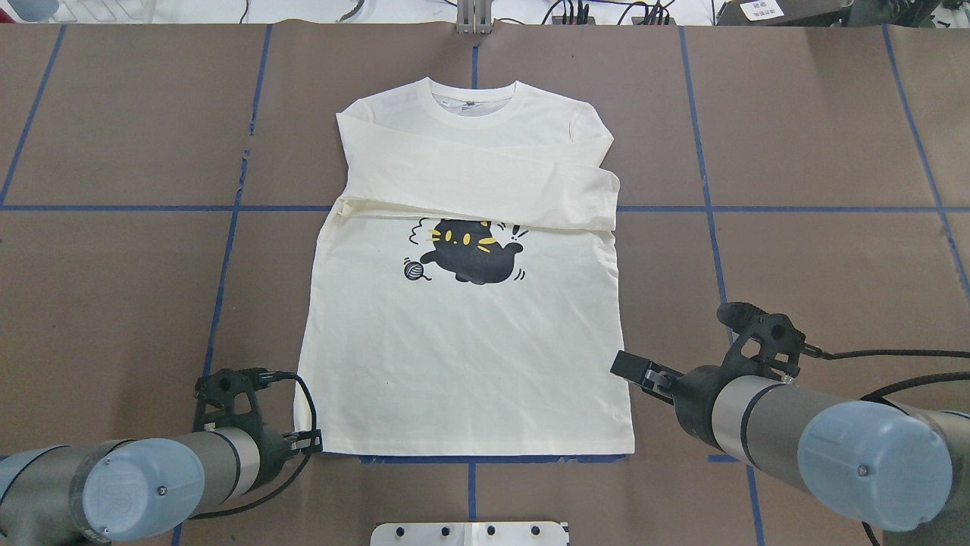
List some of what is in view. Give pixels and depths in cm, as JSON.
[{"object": "aluminium frame post", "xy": [474, 17], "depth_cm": 99.1}]
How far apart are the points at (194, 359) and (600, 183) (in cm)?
70.2
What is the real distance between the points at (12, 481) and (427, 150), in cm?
68.7
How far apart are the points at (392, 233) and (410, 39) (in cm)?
41.3
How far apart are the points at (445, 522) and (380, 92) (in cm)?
73.1
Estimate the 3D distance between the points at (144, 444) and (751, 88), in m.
1.069
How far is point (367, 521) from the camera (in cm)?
72.7
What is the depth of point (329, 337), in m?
0.819
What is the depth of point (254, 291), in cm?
83.9
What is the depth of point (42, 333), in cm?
81.9
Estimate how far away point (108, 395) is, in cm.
78.5
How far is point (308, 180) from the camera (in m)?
0.914
